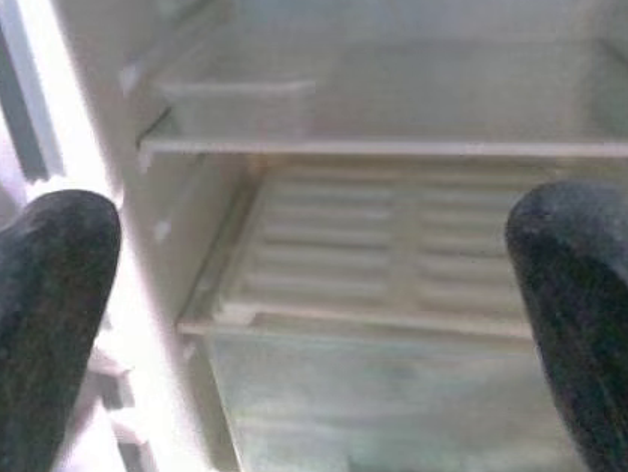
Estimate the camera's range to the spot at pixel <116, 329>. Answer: roughly 16.1 inches
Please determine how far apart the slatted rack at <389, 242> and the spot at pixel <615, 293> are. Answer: roughly 19.0 inches
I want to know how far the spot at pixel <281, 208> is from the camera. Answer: roughly 24.2 inches
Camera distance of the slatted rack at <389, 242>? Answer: roughly 21.9 inches
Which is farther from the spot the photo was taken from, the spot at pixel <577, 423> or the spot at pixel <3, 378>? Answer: the spot at pixel <577, 423>
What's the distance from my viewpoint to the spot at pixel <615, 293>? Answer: roughly 2.9 inches
